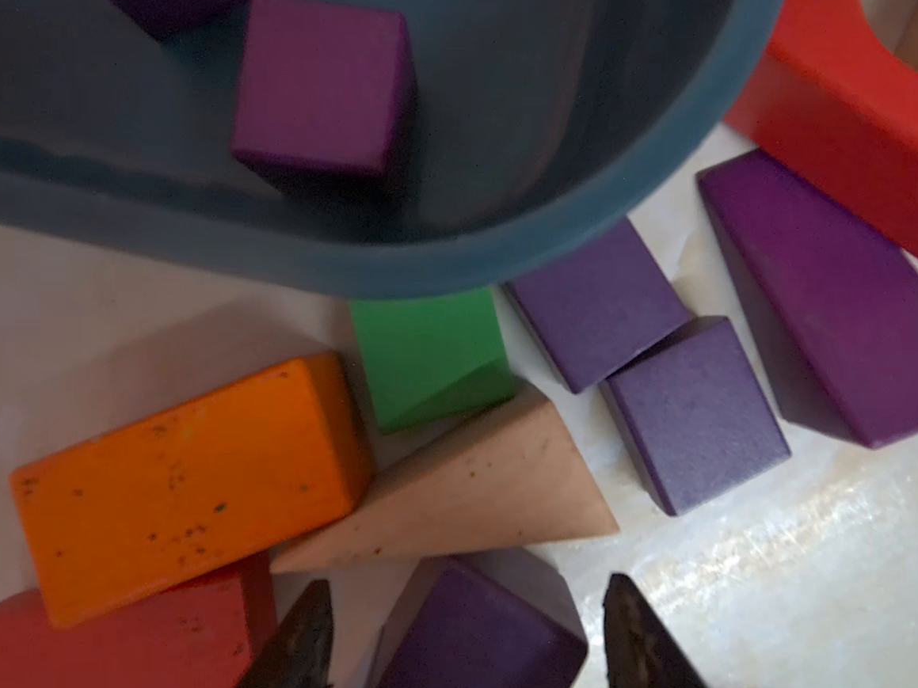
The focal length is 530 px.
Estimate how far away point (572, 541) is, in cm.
12.4
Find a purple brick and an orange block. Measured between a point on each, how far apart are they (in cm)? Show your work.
Purple brick: at (901, 371), depth ≈ 10.4 cm
Orange block: at (246, 466), depth ≈ 9.7 cm
Difference in the image plane ≈ 12.6 cm
Depth difference = 10.4 - 9.7 = 0.7 cm
Total distance = √(difference in the image plane² + depth difference²) = √(12.6² + 0.7²) = 12.6 cm
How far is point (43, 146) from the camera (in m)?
0.126
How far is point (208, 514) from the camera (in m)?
0.097
